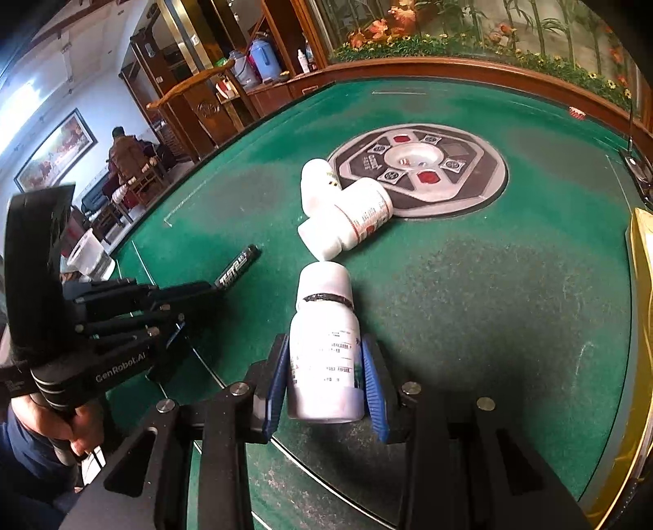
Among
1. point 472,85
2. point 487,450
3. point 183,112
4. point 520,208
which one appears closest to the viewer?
point 487,450

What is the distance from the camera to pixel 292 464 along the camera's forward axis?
0.102m

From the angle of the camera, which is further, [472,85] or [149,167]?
[149,167]

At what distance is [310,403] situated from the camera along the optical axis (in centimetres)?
8.8

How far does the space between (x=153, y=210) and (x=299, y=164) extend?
1.020 ft

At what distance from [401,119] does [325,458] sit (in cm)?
38.8

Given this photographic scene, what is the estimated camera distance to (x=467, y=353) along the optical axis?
0.112 m

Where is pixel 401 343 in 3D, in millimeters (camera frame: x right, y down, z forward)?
(41, 37, 127)

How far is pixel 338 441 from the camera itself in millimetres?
105

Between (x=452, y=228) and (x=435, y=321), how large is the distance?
0.241 feet

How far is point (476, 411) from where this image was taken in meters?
0.061

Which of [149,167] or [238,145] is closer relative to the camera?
[238,145]

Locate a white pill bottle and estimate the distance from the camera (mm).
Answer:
[323,347], 100 mm

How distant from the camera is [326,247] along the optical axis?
16.1cm

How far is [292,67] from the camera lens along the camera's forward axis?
3.934 ft

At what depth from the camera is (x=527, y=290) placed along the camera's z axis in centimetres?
11.7

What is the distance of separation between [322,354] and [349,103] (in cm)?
48.3

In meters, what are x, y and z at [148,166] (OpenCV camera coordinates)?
(-2.223, -1.355, 2.354)
